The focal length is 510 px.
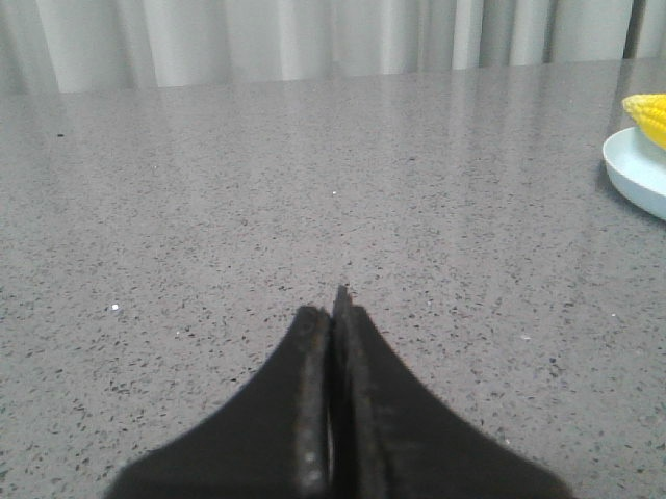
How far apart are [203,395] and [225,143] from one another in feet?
1.025

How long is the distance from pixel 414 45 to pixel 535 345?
58.7cm

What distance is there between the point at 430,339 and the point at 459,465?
16.1cm

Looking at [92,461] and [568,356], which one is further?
[568,356]

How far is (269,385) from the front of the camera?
8.2 centimetres

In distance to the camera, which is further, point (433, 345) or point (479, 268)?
point (479, 268)

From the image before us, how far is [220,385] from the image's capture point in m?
0.201

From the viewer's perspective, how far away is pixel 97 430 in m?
0.185

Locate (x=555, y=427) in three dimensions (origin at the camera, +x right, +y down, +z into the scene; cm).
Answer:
(7.6, 6.9, 17.6)

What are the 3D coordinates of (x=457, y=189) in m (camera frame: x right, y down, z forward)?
(0.086, -0.026, 0.356)

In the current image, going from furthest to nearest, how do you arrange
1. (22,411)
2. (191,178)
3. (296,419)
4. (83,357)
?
(191,178) > (83,357) > (22,411) > (296,419)

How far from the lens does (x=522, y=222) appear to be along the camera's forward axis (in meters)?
0.307

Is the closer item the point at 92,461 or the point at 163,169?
the point at 92,461

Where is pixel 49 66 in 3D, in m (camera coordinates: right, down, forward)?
(-0.386, -0.218, 0.698)

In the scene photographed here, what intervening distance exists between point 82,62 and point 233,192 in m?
0.458

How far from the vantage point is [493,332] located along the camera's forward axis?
0.726 feet

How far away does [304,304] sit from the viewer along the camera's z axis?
246 mm

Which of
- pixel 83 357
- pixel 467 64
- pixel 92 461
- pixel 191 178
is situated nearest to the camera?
pixel 92 461

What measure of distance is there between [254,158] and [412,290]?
0.750 feet

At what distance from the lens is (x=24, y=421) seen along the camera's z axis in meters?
0.190

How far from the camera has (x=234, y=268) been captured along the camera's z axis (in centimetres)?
27.8

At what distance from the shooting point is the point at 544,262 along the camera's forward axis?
268 millimetres

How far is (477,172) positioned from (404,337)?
0.646 ft
